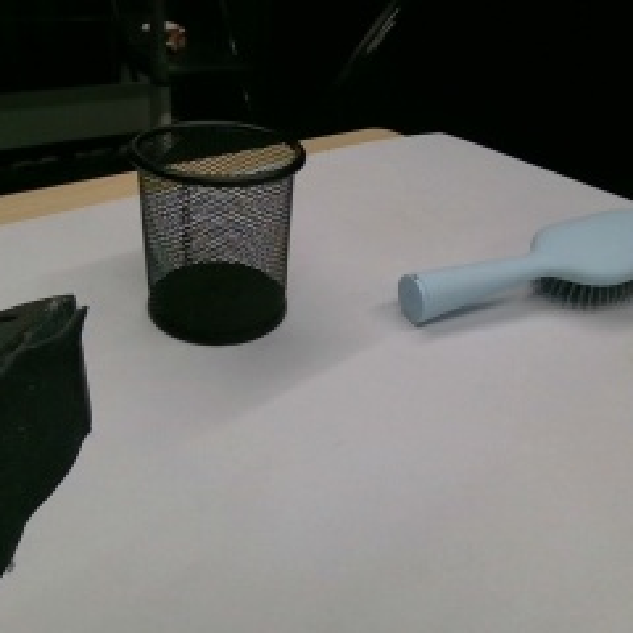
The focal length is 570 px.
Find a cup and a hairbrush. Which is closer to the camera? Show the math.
Cup: at (209, 286), depth ≈ 29.9 cm
Hairbrush: at (605, 257), depth ≈ 37.5 cm
Compare the depths: 29.9 < 37.5
Answer: cup
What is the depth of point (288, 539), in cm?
22.4
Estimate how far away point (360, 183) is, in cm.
54.2
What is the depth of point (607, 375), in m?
0.33
